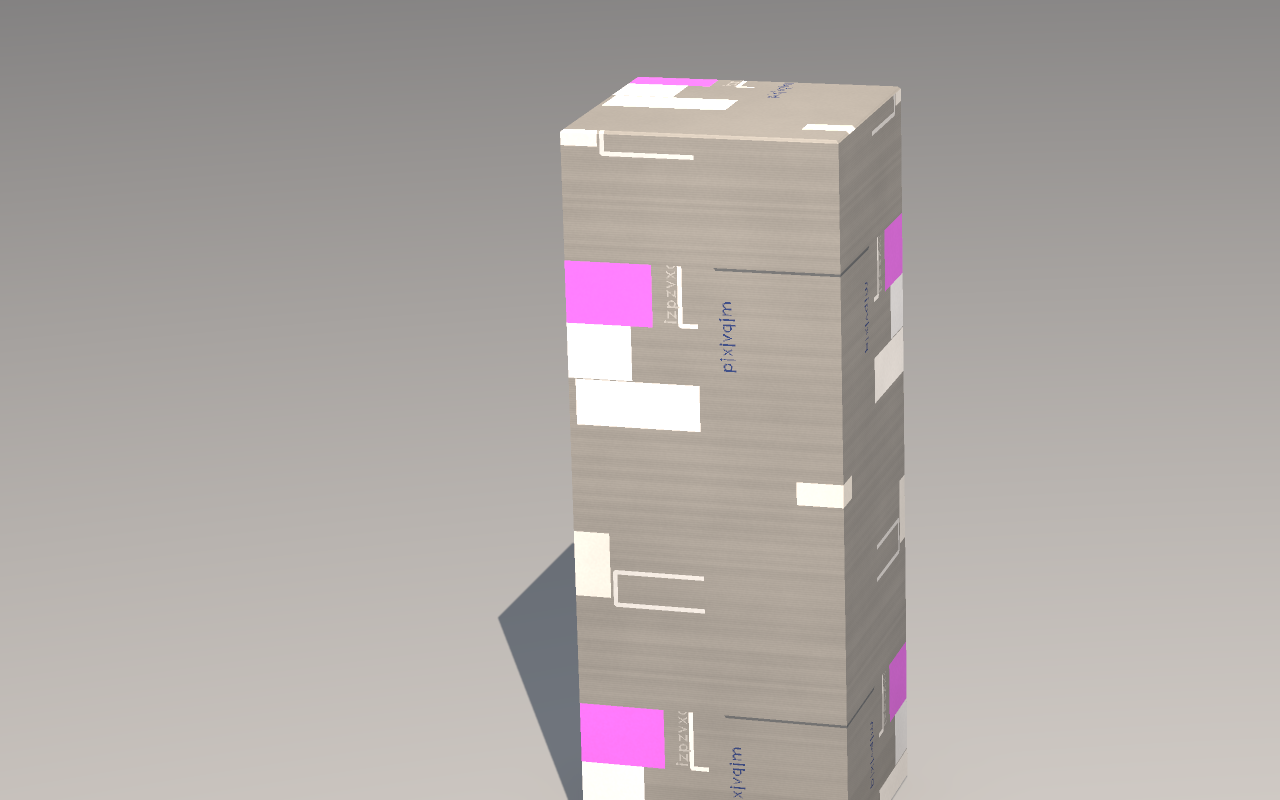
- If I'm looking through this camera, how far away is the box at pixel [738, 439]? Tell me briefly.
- 1087 mm, roughly.
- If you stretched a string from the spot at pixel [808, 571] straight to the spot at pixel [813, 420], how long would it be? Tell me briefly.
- Roughly 43 mm in a straight line.
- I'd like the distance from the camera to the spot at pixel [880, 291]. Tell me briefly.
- 1109 mm or so.
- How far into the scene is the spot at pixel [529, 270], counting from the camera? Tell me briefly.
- Close to 1752 mm.
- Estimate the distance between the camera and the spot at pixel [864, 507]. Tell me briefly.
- Roughly 1106 mm from the viewpoint.
